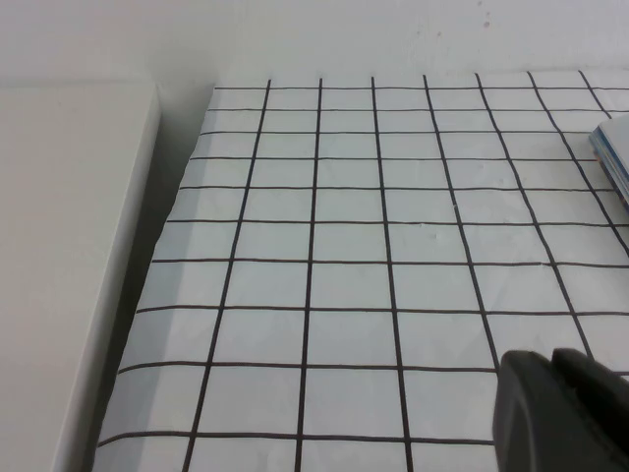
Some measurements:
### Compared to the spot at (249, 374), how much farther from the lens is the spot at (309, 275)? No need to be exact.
Roughly 6 cm

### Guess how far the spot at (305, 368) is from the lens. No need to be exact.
Roughly 33 cm

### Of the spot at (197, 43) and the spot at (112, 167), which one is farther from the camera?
The spot at (197, 43)

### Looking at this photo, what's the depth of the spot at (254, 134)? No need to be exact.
Roughly 54 cm

